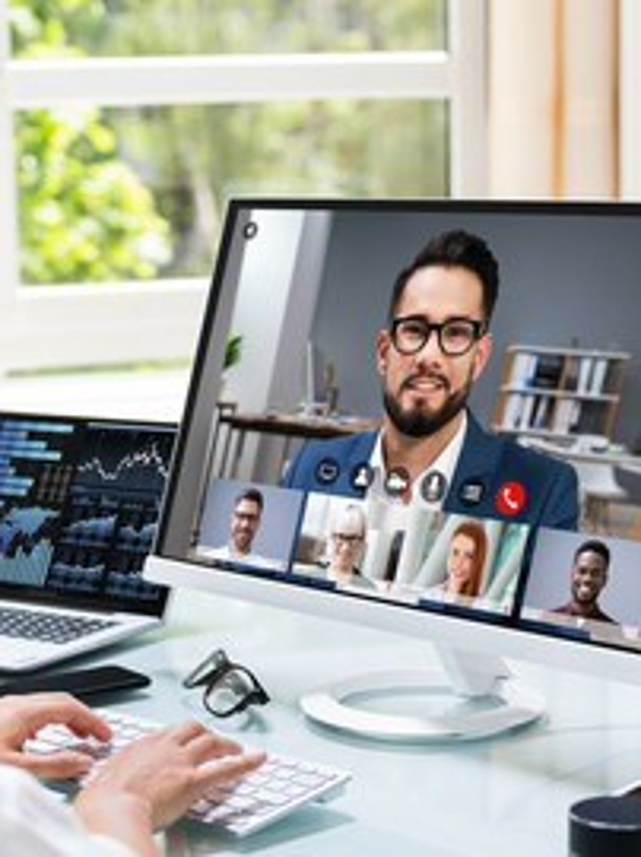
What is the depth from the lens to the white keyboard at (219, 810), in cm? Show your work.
Opposite edges: (37, 732), (312, 804)
True size parallel to the image plane ≈ 21.7 cm
Size in the image = √((312 - 37)² + (804 - 732)²) = 284 px
Focal length ≈ 2000 px
Distance from the camera = focal length × true size / size in the image = 2000 × 21.7 / 284 = 152.8 cm
